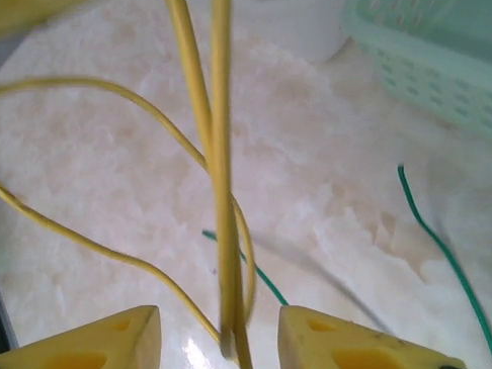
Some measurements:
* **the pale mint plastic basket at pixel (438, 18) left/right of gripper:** Right
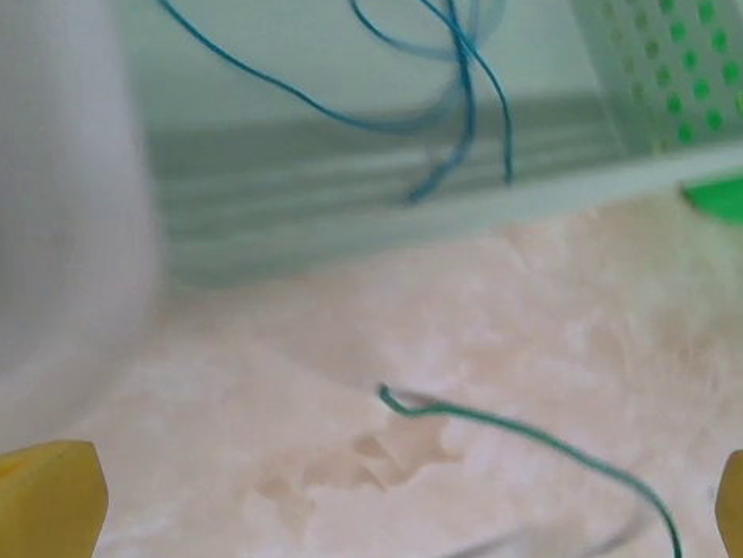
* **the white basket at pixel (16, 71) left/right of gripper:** Left
